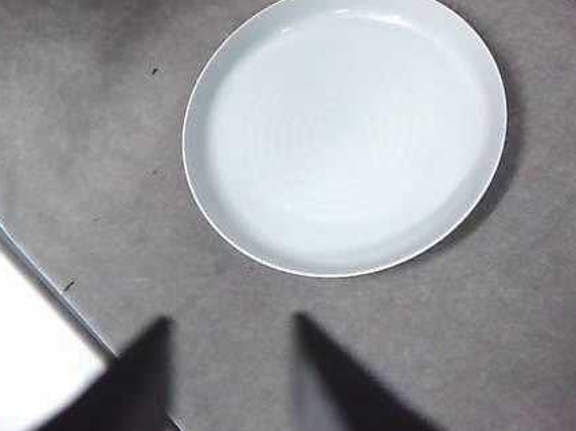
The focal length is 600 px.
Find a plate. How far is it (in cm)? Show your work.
Position in the image: (347, 128)
Edges: (183, 130), (506, 130)
Size in pixels = 506 - 183 = 323 px
Actual size ≈ 18.5 cm
Depth = focal length * actual size / size in pixels = 600 * 18.5 / 323 = 34.4 cm
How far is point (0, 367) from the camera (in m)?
0.386
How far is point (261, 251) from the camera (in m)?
0.346
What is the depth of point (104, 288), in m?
0.382
